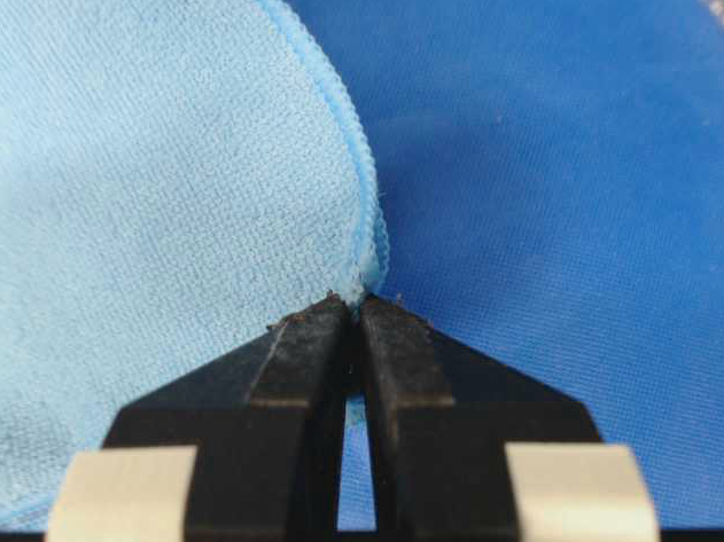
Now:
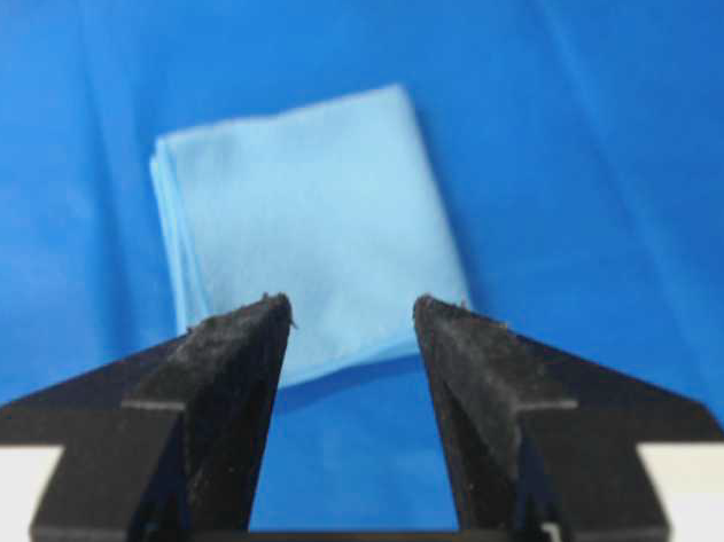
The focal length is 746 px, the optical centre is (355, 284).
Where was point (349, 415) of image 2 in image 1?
out of view
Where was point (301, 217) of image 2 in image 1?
out of view
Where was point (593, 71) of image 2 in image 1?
out of view
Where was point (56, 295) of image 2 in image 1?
out of view
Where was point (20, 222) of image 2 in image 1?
out of view
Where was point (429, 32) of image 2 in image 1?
out of view
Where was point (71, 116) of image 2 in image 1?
out of view
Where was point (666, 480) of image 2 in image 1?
on the gripper
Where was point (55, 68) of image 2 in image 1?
out of view
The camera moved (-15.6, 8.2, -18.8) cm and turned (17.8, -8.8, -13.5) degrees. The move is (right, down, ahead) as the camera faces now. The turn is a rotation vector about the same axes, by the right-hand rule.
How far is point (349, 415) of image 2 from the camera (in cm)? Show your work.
Same point in image 1: out of view, so can't triangulate
Depth ~ 36.2 cm
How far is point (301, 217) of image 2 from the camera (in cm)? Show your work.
Same point in image 1: out of view, so can't triangulate
Depth ~ 39.8 cm
